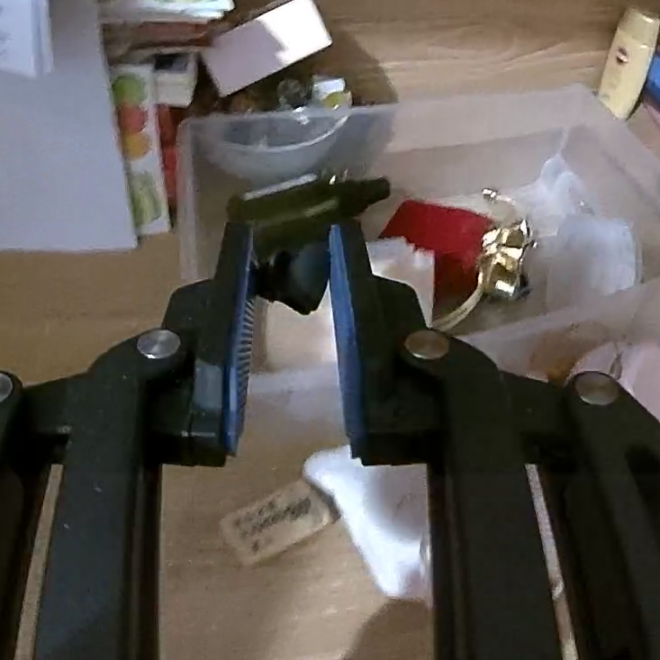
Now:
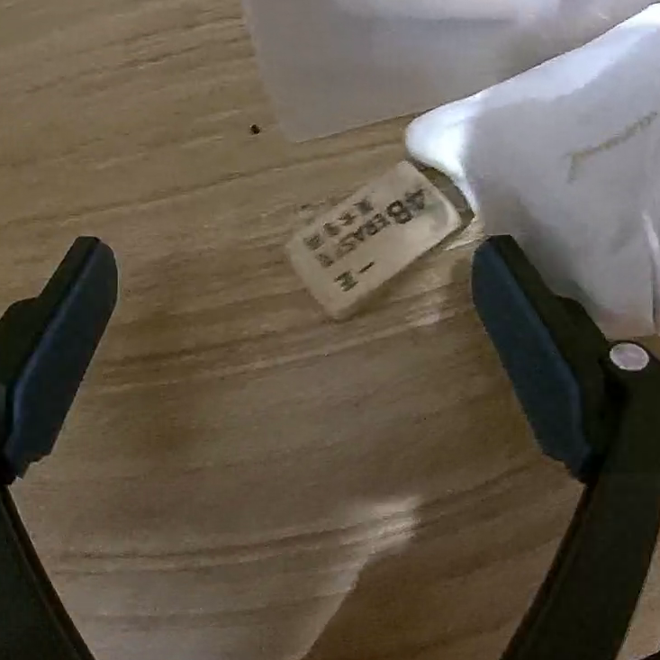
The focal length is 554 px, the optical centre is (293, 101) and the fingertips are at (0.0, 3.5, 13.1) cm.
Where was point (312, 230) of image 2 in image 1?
[237, 515]
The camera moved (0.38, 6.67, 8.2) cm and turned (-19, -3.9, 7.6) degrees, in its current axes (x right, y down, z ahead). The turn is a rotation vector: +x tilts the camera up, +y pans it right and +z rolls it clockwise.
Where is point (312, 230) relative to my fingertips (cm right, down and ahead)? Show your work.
In image 1: (237, 515)
Lens distortion: too large to triangulate
Estimated depth ≈ 13.4 cm
Right of the camera = (x − centre x) × depth ÷ focal length = (312 − 293) × 13.4 ÷ 554 = 0.5 cm
Down from the camera = (y − centre y) × depth ÷ focal length = (230 − 101) × 13.4 ÷ 554 = 3.1 cm
Offset = (right, down, depth) − fingertips = (0.5, 3.1, 13.4) − (0.0, 3.5, 13.1) = (0.5, -0.4, 0.3) cm
Between the fingers? yes
